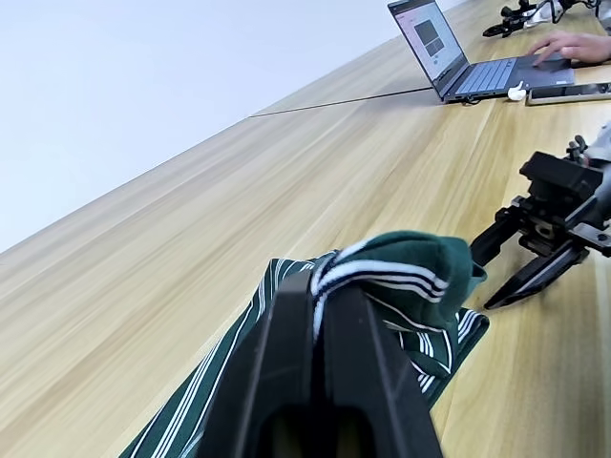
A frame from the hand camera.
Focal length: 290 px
(1) how far away is the spot at pixel [176, 142] from the camera in this shot
Answer in a sentence.
Solution: It's roughly 81.3 cm from the lens.
(2) Quick one: depth of the spot at pixel [300, 158]? Answer in a sentence.
Solution: That's 57.3 cm.
(3) distance from camera to the spot at pixel [463, 133]? Tell me briefly.
Solution: Estimated at 47.1 cm.
(4) Depth check: which is nearer the camera, the spot at pixel [106, 59] or the spot at pixel [125, 217]? Answer in a sentence.
Solution: That's the spot at pixel [125, 217].
(5) Please identify which of the spot at pixel [295, 243] and the spot at pixel [312, 301] is nearest the camera. Answer in a sentence.
Solution: It looks like the spot at pixel [312, 301] is nearer.
